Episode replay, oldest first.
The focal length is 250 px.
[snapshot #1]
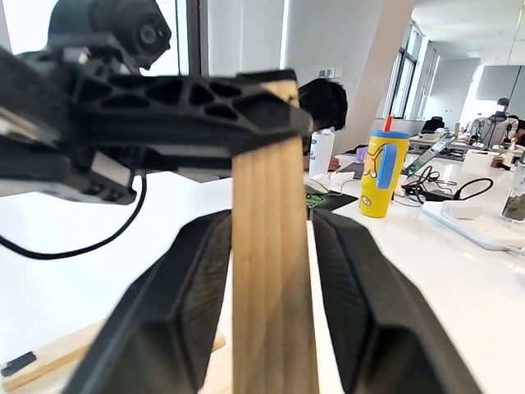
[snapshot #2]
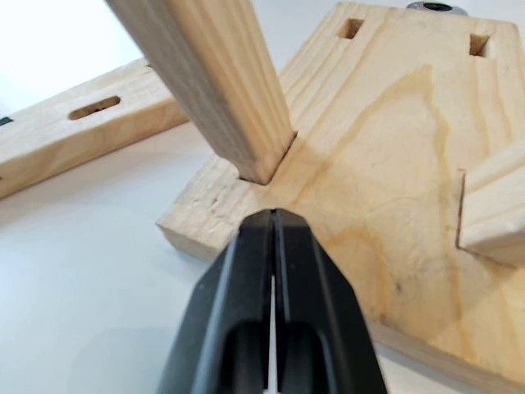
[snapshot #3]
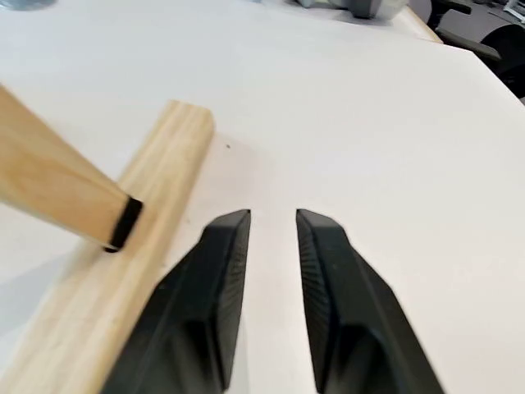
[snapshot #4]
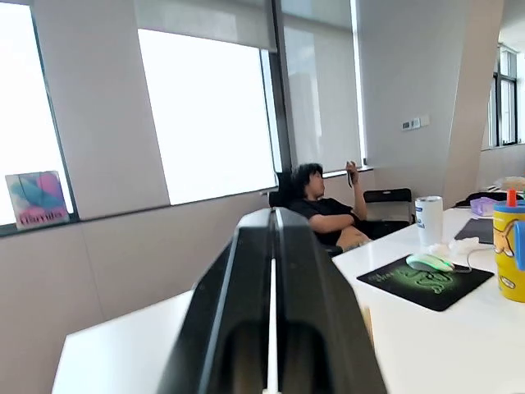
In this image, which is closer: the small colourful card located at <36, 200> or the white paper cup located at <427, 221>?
the white paper cup
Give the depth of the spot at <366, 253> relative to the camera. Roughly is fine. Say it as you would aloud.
ninety-three centimetres
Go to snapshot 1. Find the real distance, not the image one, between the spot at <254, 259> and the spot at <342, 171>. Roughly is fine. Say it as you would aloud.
one hundred eleven centimetres
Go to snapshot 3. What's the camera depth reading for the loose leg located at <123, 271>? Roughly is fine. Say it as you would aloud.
twelve centimetres
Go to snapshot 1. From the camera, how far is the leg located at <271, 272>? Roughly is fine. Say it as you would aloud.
nine centimetres
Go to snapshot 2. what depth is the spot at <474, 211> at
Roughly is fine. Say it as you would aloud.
nine centimetres
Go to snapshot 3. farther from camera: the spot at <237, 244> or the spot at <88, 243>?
the spot at <88, 243>
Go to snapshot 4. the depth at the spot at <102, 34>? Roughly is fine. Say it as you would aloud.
one hundred thirty-one centimetres
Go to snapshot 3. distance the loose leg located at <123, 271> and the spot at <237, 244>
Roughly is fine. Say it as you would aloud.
seven centimetres
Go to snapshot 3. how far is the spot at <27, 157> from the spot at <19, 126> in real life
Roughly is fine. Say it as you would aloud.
one centimetre
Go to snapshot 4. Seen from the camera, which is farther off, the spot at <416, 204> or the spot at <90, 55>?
the spot at <90, 55>
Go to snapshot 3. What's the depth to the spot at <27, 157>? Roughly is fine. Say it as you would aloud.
eight centimetres
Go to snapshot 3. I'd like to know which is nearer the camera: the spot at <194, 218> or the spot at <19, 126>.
the spot at <19, 126>
